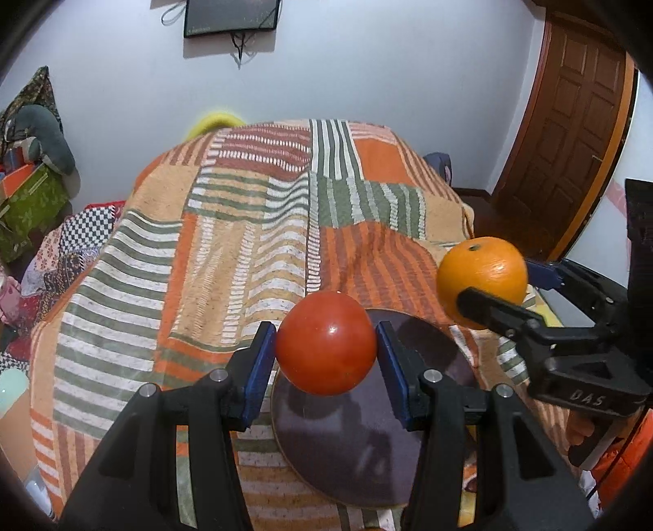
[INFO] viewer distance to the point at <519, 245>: 154.0cm
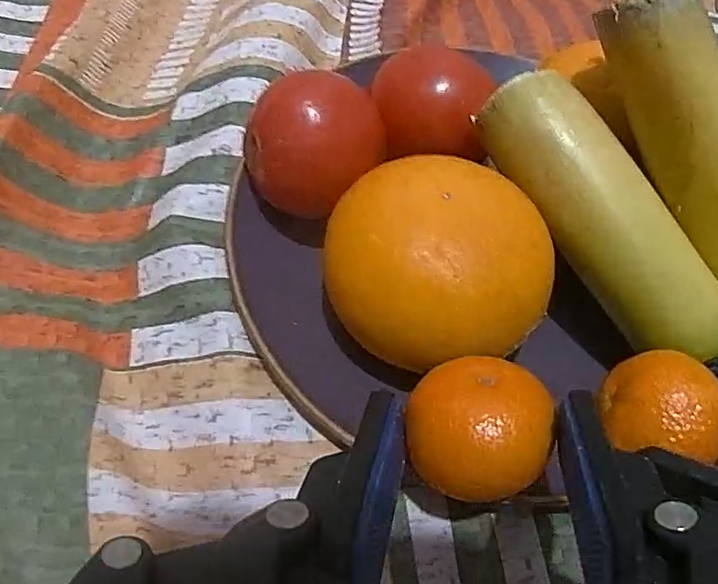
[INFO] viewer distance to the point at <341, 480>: 9.1cm
